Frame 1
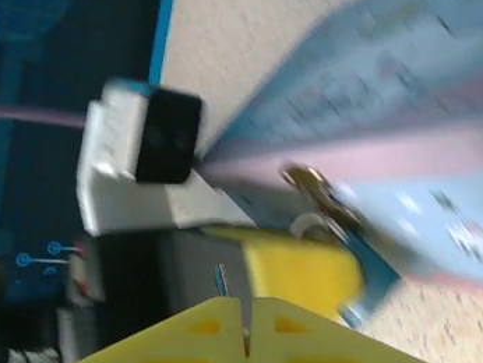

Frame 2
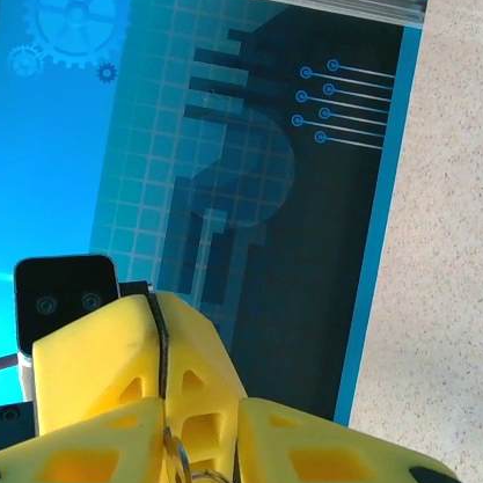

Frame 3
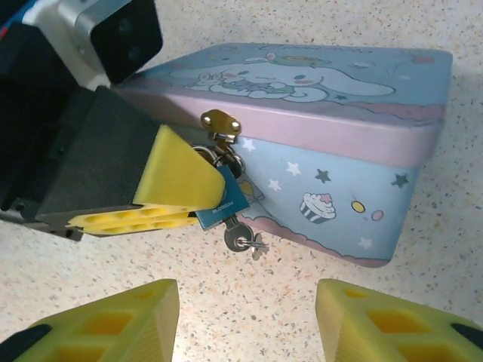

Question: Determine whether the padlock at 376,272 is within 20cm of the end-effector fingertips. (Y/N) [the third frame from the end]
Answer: Y

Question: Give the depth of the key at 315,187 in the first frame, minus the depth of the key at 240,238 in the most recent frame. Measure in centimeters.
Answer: 6cm

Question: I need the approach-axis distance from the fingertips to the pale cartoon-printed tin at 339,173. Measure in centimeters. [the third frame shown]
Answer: approx. 4cm

